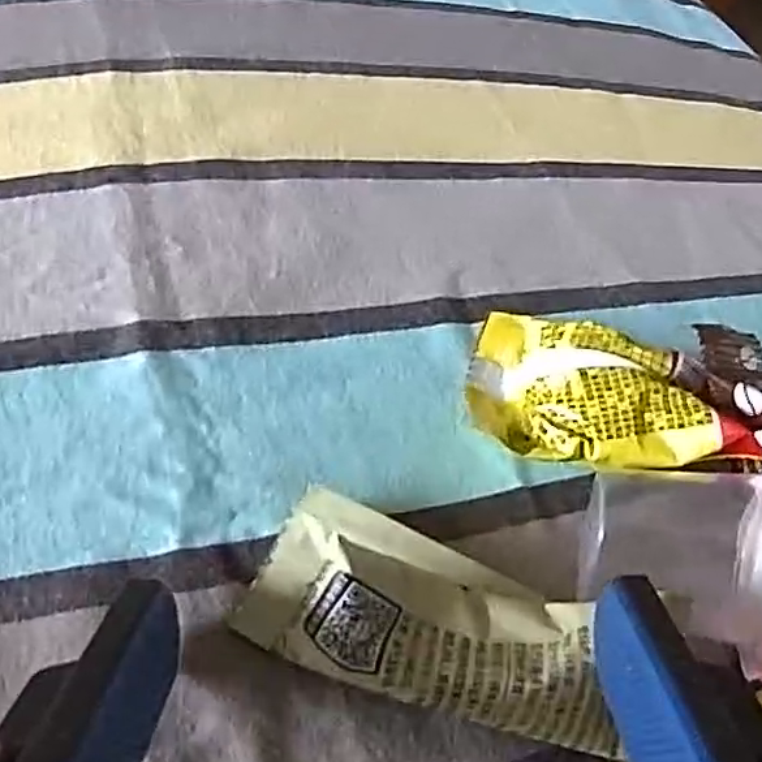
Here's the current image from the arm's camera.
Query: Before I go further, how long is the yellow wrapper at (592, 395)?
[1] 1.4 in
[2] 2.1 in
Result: [2]
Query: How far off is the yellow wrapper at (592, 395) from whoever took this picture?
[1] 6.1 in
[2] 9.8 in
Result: [1]
